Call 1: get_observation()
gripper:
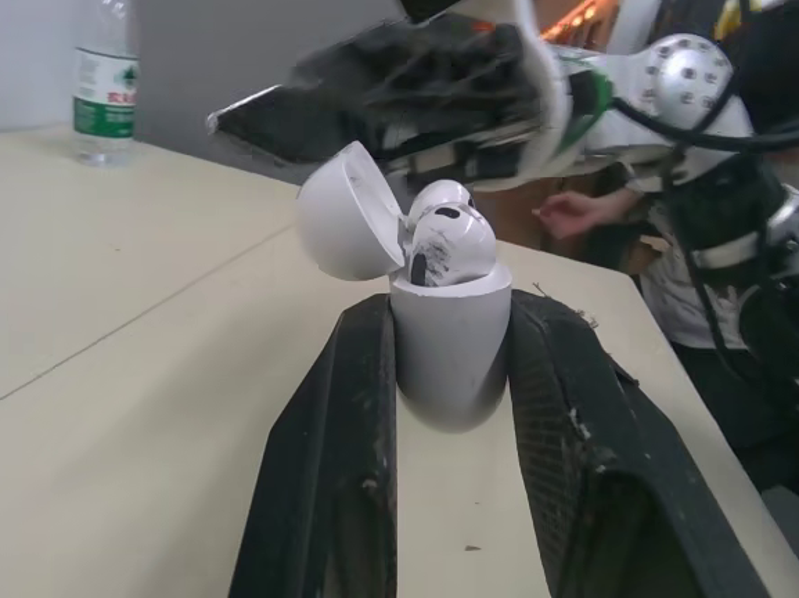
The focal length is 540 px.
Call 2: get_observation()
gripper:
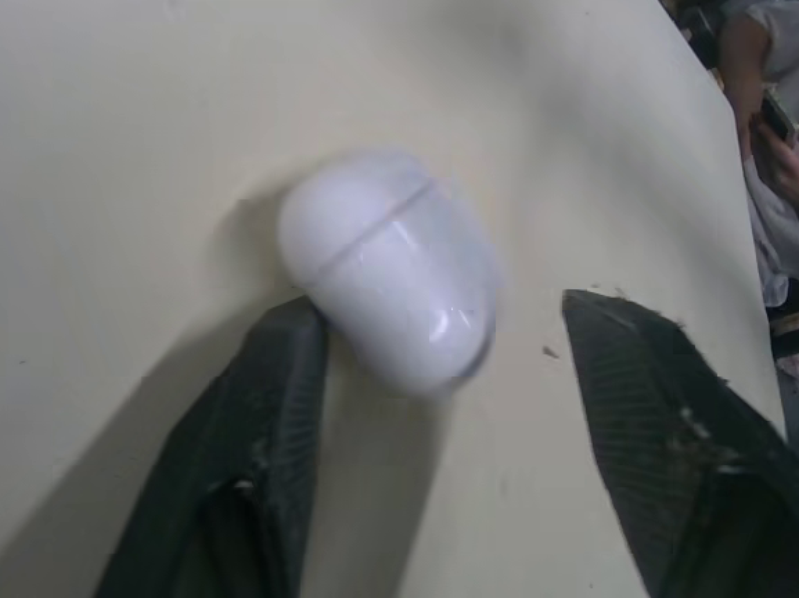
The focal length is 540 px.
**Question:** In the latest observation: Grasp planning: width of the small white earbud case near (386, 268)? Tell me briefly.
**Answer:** For the small white earbud case near (386, 268), the width is 4.4 cm.

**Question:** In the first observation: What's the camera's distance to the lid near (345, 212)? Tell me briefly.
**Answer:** Looking through the camera, the lid near (345, 212) is about 8.5 cm away.

